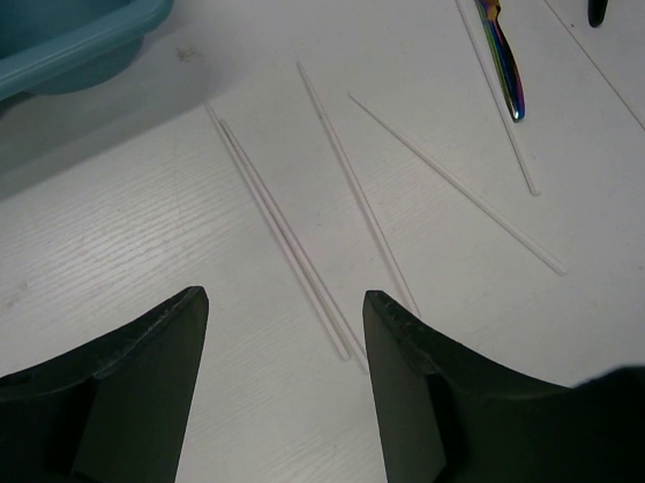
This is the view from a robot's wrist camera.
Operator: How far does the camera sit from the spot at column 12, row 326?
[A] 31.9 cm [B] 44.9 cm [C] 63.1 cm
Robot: A
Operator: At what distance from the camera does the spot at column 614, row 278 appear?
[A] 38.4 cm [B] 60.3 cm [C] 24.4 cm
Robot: A
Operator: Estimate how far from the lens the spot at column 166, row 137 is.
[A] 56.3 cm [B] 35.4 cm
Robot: B
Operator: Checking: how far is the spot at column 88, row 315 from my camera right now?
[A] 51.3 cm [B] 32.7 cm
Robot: B
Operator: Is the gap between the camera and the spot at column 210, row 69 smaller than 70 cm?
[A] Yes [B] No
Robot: A
